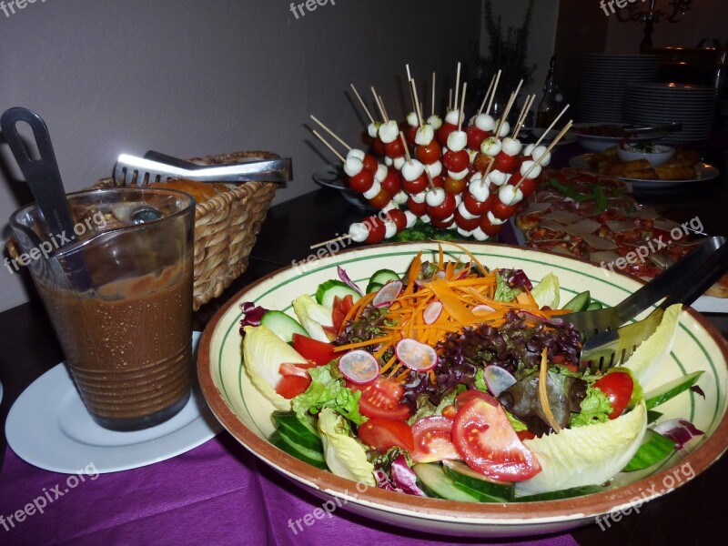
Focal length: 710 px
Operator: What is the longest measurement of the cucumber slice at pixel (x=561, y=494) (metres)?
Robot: Maybe 0.052 m.
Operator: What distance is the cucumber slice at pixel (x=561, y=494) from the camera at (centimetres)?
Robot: Estimated at 40.8 cm.
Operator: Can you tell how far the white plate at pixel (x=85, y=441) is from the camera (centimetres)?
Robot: Roughly 50.0 cm from the viewpoint.
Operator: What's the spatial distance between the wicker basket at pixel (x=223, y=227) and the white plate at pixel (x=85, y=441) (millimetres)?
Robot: About 253 mm, straight-line.
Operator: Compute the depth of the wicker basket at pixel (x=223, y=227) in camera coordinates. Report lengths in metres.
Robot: 0.683 m, roughly.
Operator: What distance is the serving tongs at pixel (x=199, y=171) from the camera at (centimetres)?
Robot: 73.7 cm from the camera.
